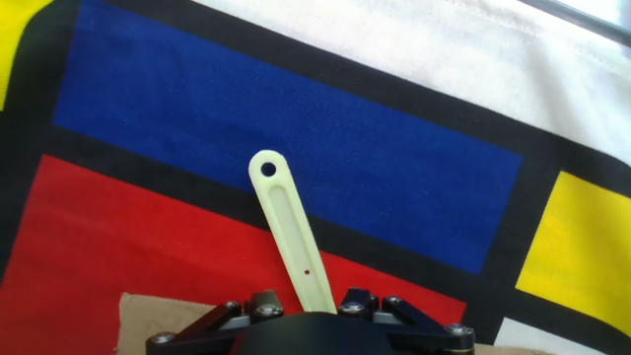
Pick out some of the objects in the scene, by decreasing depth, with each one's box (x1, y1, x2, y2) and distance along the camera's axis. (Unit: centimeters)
brown cardboard piece: [116, 293, 549, 355]; 29.3 cm
pale yellow plastic handle: [248, 150, 336, 314]; 27.8 cm

